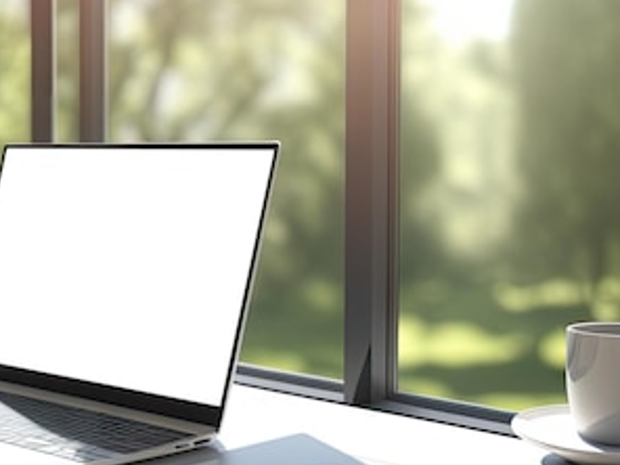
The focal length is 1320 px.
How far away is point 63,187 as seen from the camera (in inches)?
55.7

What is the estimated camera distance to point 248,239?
1206 mm

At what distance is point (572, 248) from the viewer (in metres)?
13.5

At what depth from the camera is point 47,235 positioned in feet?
4.61

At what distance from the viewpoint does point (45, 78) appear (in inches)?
75.7

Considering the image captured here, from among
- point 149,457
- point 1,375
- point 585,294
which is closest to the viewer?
point 149,457

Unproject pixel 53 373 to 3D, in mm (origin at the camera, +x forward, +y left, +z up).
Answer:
(1330, 262, -145)

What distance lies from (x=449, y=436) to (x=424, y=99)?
43.3 feet

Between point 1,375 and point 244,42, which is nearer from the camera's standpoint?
point 1,375

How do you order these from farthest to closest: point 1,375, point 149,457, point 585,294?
1. point 585,294
2. point 1,375
3. point 149,457

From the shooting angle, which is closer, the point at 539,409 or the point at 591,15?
the point at 539,409

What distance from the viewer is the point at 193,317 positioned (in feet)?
4.00

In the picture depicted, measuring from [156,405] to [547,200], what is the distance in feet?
41.6

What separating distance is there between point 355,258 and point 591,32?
1271 centimetres

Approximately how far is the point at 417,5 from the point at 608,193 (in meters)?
2.70

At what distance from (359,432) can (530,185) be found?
12788 mm

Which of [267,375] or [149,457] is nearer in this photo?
[149,457]

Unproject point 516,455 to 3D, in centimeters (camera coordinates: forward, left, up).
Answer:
(113, -18, -19)

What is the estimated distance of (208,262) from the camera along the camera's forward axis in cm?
123

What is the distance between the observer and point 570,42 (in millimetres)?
13682

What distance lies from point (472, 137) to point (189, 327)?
1310 cm

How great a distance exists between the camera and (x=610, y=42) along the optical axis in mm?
13735

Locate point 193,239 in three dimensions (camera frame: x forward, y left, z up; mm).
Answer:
(1249, 111, -7)
